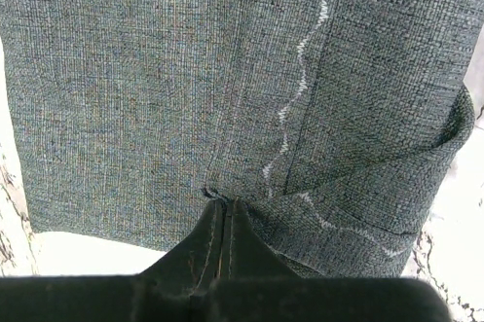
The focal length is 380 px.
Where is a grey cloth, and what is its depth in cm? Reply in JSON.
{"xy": [276, 65], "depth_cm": 12.3}
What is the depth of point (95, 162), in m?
0.155
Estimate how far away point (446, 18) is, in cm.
10.4
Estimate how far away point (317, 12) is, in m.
0.114
